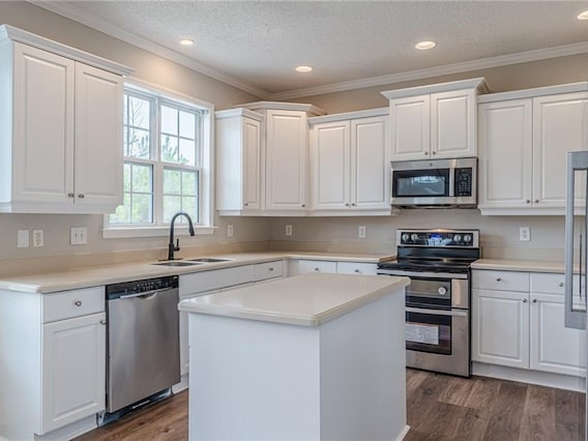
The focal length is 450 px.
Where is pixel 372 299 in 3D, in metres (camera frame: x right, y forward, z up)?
(0.34, 1.98, -0.34)

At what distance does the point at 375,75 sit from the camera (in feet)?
14.8

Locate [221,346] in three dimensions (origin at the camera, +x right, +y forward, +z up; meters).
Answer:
(-0.29, 1.77, -0.49)

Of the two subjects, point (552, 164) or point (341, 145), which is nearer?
point (552, 164)

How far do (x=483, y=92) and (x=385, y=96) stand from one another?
84 cm

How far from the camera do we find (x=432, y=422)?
2740 mm

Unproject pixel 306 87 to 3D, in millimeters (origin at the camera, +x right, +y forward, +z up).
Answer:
(141, 4947, 1450)

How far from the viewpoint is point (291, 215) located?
4617 millimetres

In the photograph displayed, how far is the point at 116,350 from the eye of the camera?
2664mm

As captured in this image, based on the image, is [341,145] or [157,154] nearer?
[157,154]

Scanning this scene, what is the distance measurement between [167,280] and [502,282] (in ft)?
8.10

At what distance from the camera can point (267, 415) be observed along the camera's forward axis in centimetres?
166

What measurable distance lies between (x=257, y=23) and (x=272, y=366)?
254cm

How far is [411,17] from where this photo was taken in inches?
125

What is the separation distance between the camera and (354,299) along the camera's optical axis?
1835 millimetres

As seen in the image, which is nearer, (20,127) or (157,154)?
(20,127)

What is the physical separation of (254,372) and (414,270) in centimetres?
232

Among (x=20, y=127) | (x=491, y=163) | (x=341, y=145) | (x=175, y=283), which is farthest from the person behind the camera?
(x=341, y=145)

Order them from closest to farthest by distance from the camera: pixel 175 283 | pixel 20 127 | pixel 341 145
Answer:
1. pixel 20 127
2. pixel 175 283
3. pixel 341 145

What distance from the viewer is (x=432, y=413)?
9.42 ft

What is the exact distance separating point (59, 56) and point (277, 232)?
3059 millimetres

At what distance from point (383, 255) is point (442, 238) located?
612 mm

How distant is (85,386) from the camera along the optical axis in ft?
8.24
